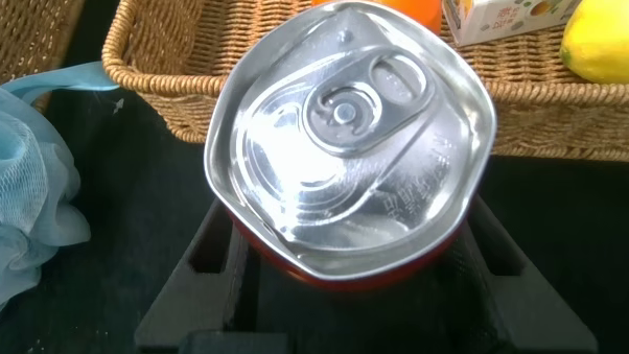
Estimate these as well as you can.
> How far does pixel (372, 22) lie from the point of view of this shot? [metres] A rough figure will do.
Pixel (372, 22) sits about 0.10 metres away.
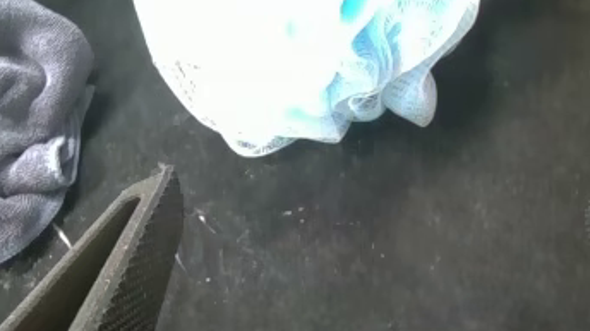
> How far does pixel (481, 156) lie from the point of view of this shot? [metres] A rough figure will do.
Pixel (481, 156) sits about 0.22 metres away.
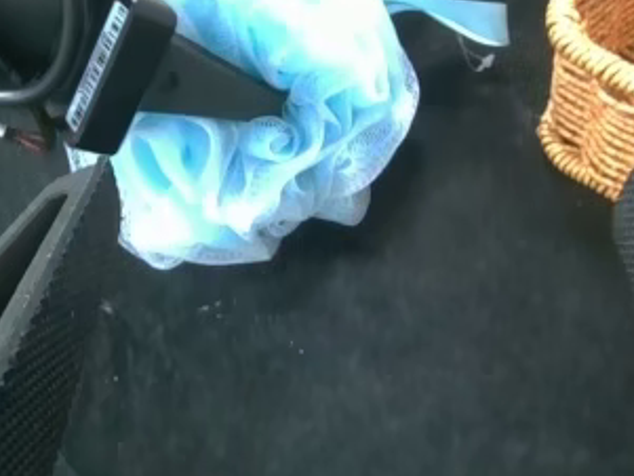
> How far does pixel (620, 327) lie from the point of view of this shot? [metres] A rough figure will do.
Pixel (620, 327) sits about 0.24 metres away.
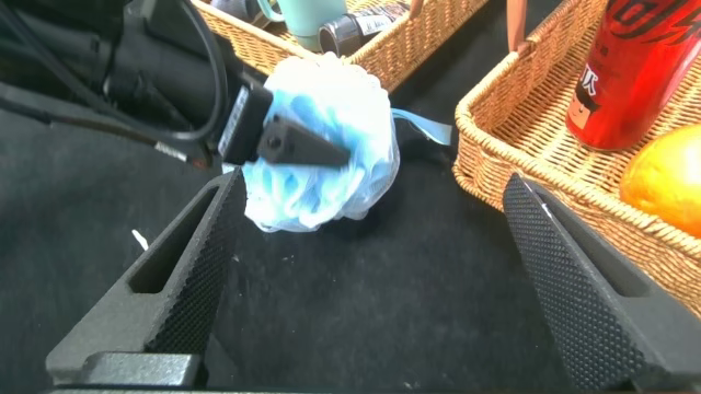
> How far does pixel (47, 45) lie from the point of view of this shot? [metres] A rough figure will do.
Pixel (47, 45) sits about 0.18 metres away.
